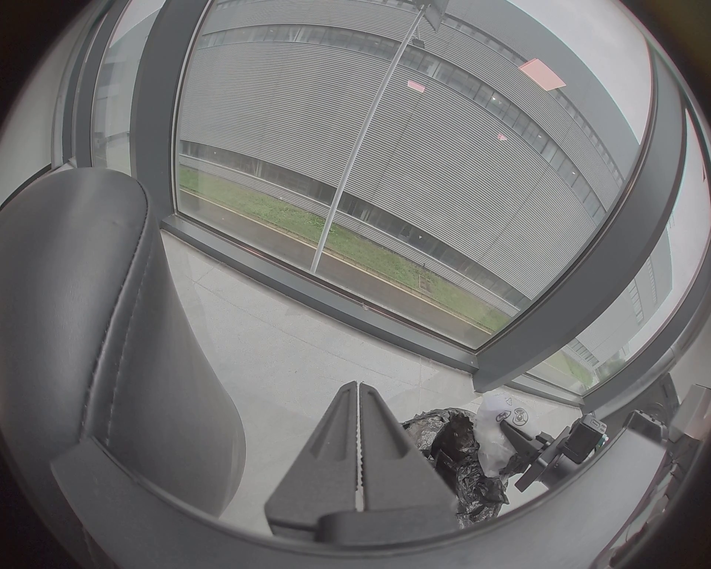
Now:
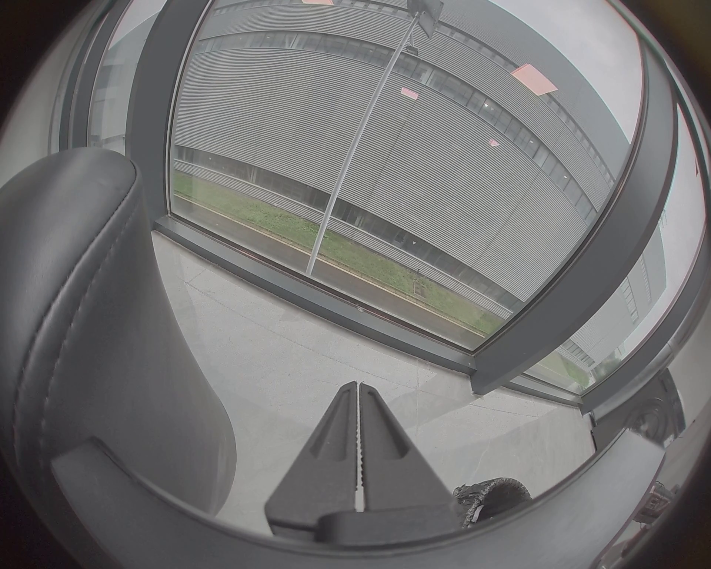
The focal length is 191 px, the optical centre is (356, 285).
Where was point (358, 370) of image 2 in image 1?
[362, 368]
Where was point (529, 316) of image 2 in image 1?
[535, 314]
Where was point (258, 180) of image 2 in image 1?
[264, 174]
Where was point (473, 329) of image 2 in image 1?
[478, 325]
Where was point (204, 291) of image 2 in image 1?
[210, 286]
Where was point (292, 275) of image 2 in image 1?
[297, 273]
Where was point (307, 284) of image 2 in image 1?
[312, 282]
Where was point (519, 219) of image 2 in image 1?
[527, 216]
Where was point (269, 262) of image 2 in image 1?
[274, 256]
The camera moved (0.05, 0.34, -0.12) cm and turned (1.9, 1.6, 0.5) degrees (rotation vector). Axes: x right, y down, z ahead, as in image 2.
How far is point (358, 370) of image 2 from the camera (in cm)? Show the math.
In image 1: (362, 368)
Lens distortion: small
Corrected for the turn = (362, 368) rotated by (-1.9, -1.6, -0.5) degrees = (357, 376)
Parallax in y = 376 - 370 = 6 px, too small to triangulate
Depth ≈ 51.1 cm
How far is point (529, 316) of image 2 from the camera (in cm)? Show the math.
In image 1: (535, 314)
Lens distortion: too large to triangulate
Depth ≈ 48.5 cm
